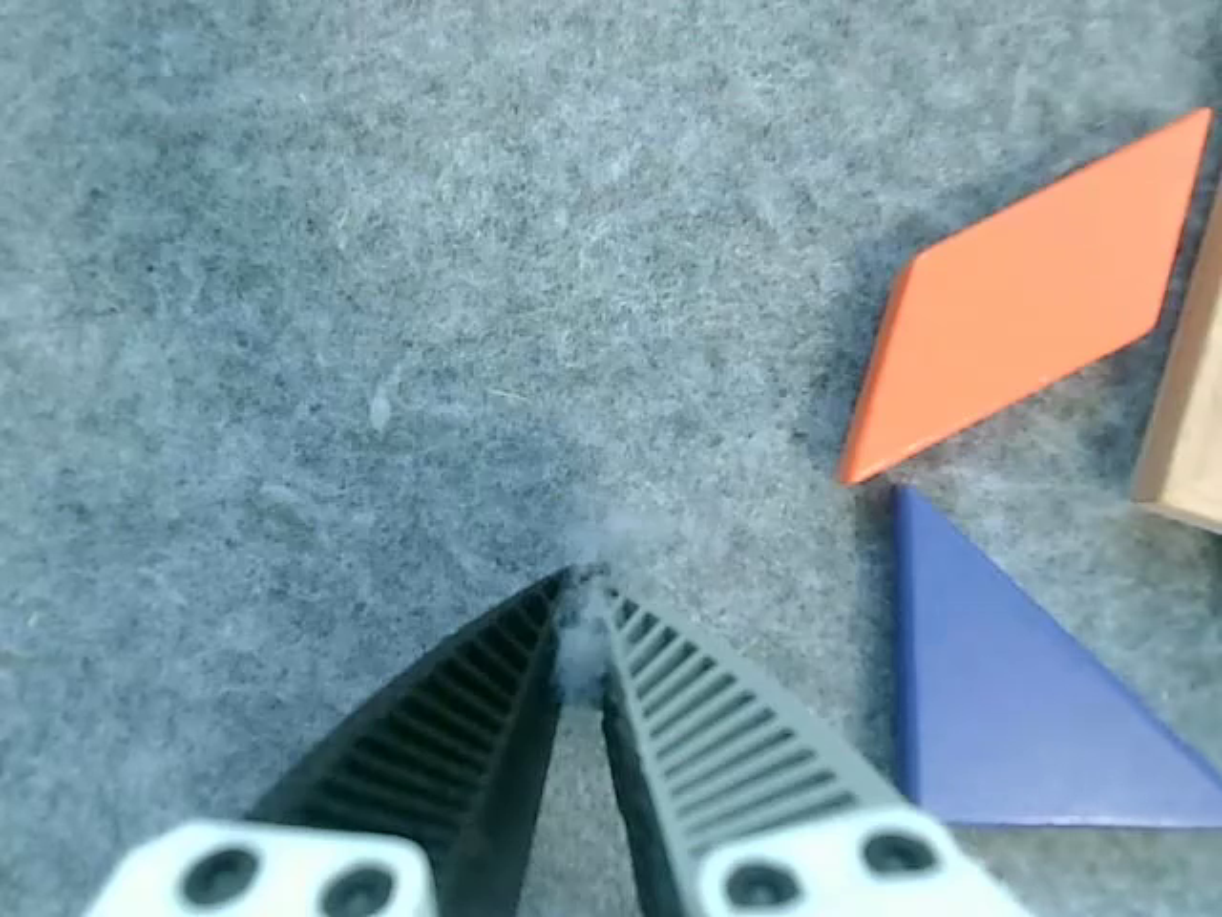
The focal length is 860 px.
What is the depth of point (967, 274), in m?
0.121
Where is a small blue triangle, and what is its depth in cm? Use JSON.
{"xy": [1020, 734], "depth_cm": 11.7}
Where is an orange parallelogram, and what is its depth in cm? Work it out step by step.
Pixel: (1054, 281)
Opposite edges: (986, 220), (1066, 374)
Apparent size = sqrt((1066 - 986)**2 + (374 - 220)**2) = 174 px
True size ~ 2.4 cm
Depth = focal length * true size / apparent size = 860 * 2.4 / 174 = 11.9 cm
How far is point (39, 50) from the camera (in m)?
0.144
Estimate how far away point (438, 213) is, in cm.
13.8
